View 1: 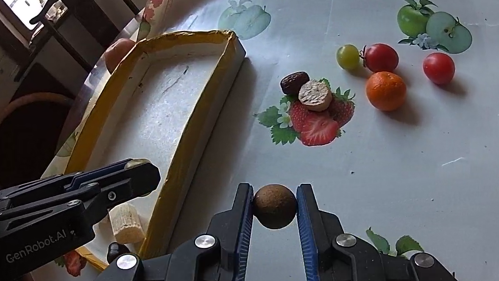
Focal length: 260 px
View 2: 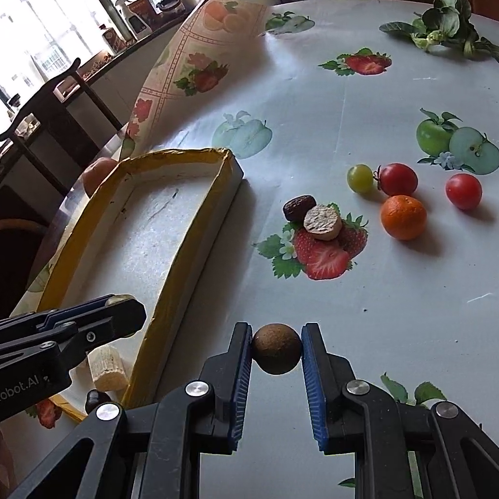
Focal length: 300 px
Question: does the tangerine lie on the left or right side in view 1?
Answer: Right.

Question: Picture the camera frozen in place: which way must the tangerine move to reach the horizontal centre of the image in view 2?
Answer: Left.

